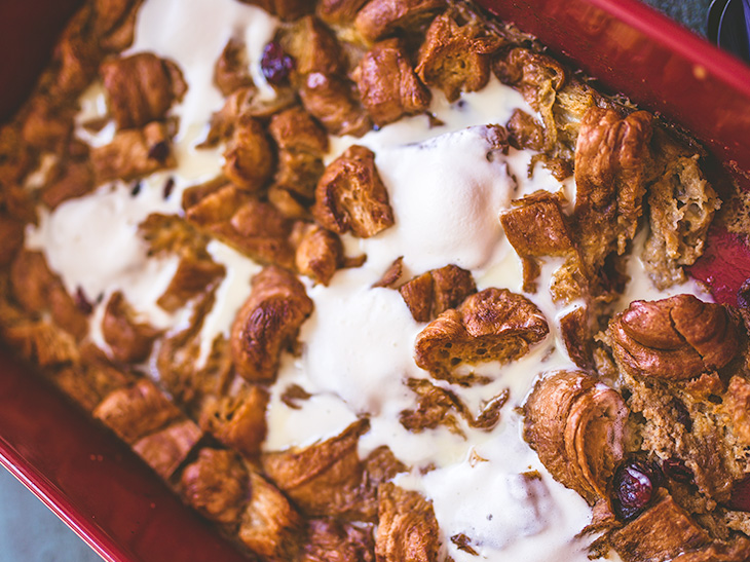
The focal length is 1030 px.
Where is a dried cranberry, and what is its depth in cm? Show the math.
Location: (634, 488)
Edge pixels: (619, 518), (647, 462)
Span in the image = sqrt((647 - 619)**2 + (518 - 462)**2) = 63 px
Actual span ~ 1.8 cm
Distance = focal length * actual span / span in the image = 1030 * 1.8 / 63 = 29.4 cm
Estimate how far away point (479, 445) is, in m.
0.32
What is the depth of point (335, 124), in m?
0.34
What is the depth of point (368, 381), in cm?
32.3
